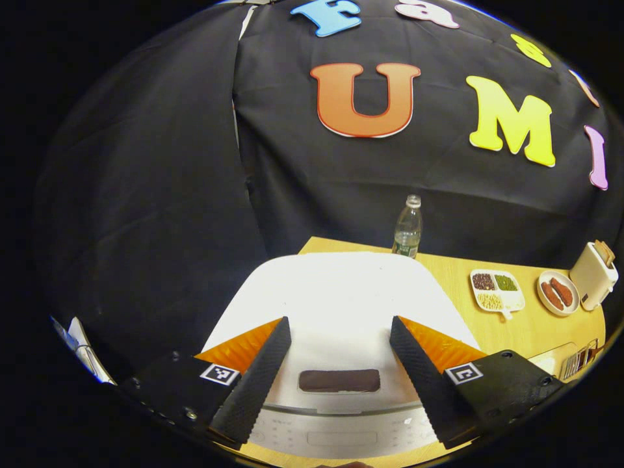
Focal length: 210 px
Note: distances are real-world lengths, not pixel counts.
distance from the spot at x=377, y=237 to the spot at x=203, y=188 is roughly 23.9 in
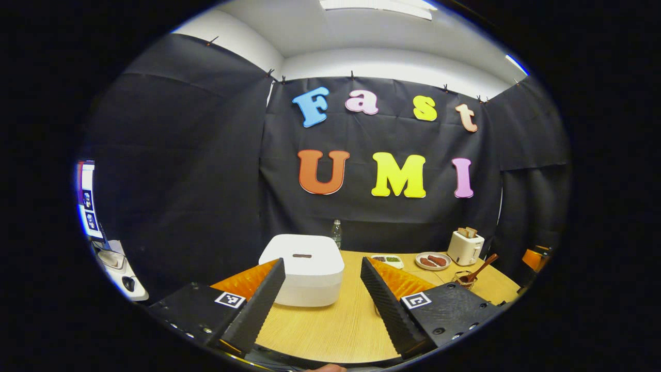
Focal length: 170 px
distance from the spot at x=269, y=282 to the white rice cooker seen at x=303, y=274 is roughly 11.2 in
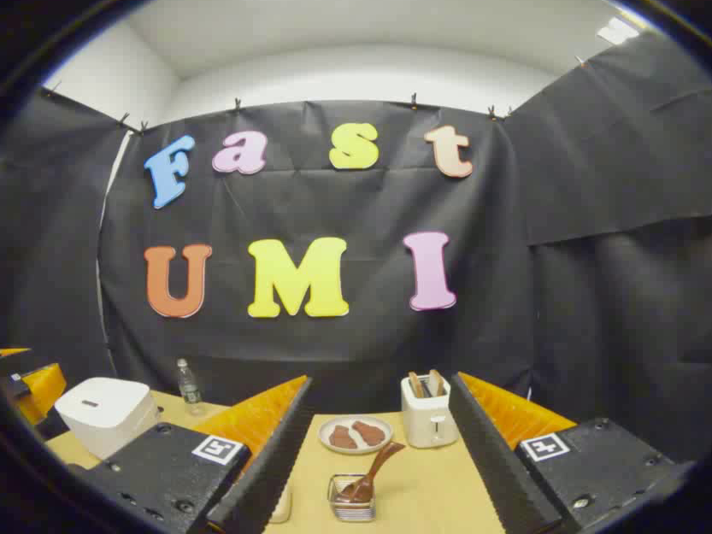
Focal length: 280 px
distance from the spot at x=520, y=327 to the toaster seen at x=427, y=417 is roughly 24.1 in
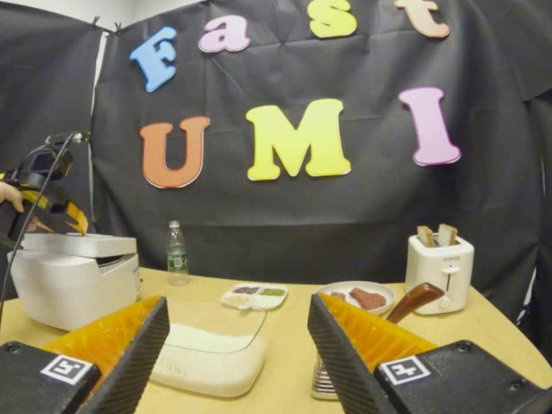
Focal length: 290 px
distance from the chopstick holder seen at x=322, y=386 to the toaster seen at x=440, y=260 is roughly 13.8 in
